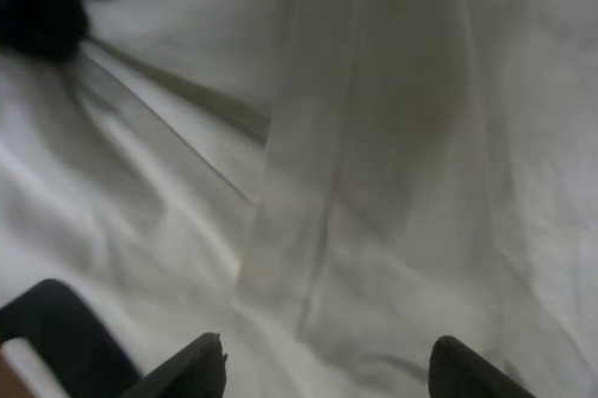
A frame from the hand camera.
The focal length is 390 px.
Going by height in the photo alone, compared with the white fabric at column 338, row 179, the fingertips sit lower.
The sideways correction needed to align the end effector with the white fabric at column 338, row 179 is 0.004 metres to the right.
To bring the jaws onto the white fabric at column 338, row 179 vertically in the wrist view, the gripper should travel 0.025 metres up.
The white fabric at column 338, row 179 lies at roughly 0.138 metres from the camera.
